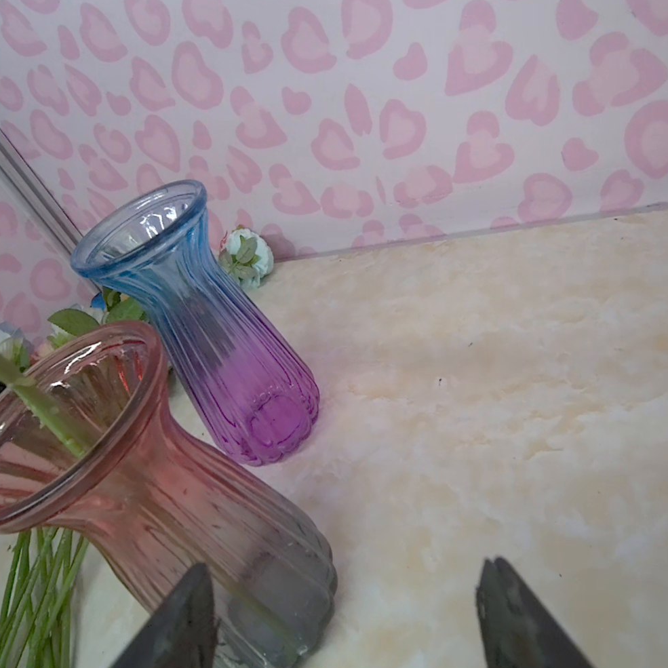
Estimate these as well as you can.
The distance from the fingertips to the vase at (142, 254) is 24.0 cm.
